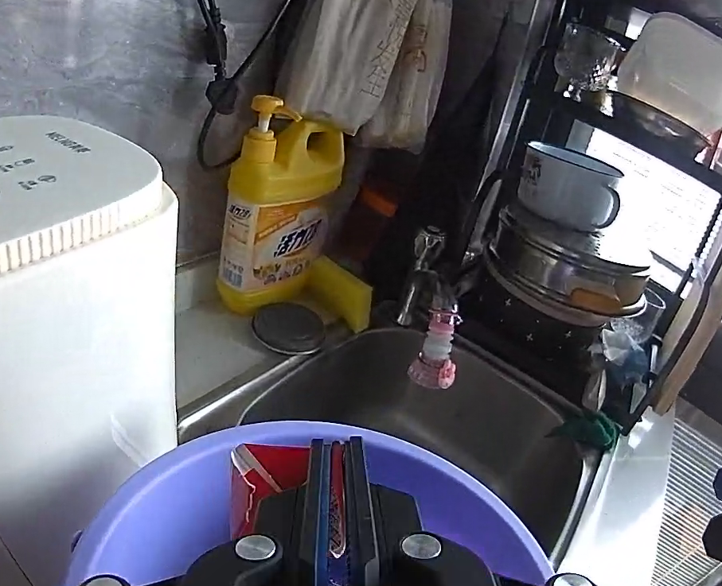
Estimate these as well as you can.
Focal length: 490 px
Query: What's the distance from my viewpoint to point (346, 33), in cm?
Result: about 45.1 centimeters
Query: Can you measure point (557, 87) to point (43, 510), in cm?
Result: about 62.8 centimeters
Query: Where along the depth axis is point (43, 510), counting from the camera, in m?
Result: about 0.175 meters
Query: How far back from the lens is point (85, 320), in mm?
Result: about 167 millimeters
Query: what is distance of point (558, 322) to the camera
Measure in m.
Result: about 0.566 meters
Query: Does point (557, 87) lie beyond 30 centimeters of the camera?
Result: yes
